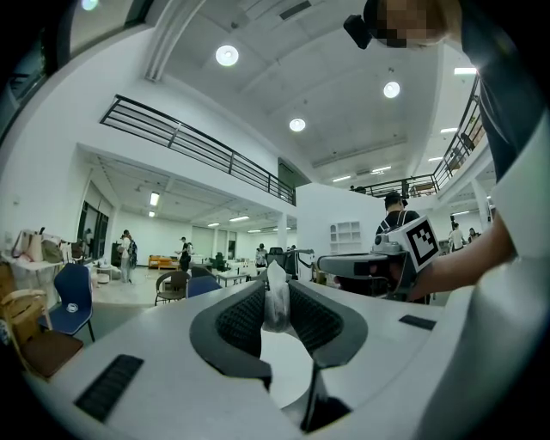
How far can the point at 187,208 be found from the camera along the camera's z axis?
16.109ft

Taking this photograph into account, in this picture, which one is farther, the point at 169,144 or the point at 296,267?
the point at 296,267

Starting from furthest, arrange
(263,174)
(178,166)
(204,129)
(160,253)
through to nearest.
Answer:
1. (160,253)
2. (263,174)
3. (204,129)
4. (178,166)

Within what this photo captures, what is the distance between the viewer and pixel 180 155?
2.268m

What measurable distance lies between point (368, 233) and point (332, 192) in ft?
6.719

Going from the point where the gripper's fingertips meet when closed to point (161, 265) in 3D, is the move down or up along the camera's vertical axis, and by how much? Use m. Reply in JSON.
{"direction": "down", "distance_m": 2.483}

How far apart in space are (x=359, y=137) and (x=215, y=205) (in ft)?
25.848

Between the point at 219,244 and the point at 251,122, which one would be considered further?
the point at 219,244

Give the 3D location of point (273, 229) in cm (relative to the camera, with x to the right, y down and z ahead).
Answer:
(-16.5, 85.9, 805.7)

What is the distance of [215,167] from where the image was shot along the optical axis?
3217 millimetres

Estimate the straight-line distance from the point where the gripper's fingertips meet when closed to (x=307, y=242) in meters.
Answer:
5.147

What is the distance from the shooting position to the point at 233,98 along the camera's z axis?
3.238 m

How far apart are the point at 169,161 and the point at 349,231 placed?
5363 mm

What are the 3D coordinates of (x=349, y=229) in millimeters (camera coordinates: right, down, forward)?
(2519, 473, 4107)

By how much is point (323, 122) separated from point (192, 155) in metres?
5.711

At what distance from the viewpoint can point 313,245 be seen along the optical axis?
481.6 centimetres

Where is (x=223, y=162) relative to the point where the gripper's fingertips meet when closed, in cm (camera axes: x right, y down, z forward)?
(-154.8, -159.9, 331.8)

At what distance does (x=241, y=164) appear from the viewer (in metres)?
3.993

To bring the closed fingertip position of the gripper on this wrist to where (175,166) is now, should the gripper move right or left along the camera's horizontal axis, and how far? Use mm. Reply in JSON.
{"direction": "left", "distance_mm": 2107}

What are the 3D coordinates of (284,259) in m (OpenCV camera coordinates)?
(0.210, 1.198, 3.420)

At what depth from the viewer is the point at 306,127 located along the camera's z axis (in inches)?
215.18

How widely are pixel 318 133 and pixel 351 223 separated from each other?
475.2 cm

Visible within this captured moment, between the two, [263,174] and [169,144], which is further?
[263,174]

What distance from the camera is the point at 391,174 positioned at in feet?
24.419

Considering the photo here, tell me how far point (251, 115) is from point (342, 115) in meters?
4.017

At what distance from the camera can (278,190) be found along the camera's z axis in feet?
17.836

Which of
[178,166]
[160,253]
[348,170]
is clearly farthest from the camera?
[348,170]
